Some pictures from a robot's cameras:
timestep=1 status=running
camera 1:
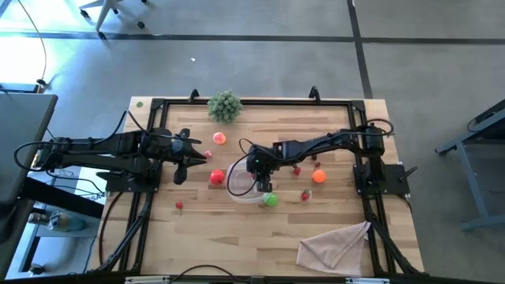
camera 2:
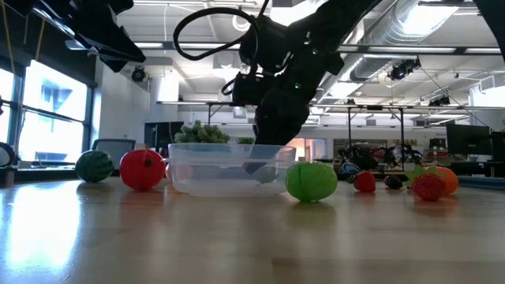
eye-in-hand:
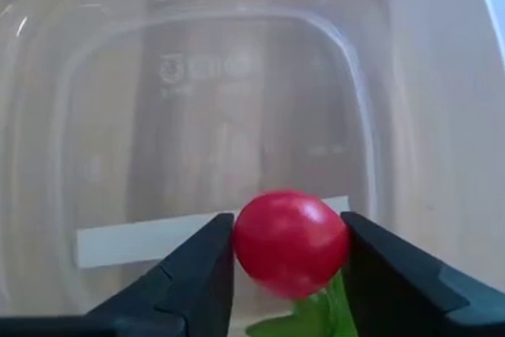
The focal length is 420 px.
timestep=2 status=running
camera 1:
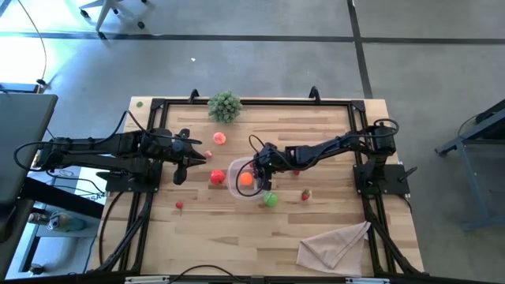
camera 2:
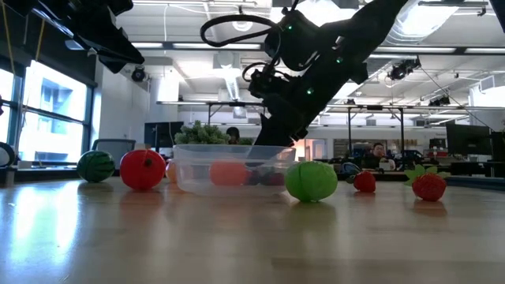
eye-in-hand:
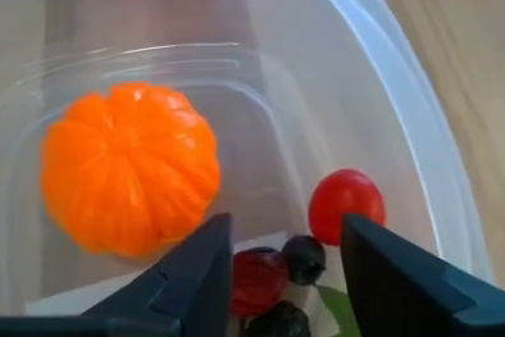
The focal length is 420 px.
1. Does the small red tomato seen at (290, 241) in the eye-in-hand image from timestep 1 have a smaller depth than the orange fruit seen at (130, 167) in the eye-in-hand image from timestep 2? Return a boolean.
true
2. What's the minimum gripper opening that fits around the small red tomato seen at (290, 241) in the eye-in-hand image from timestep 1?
1.0 inches
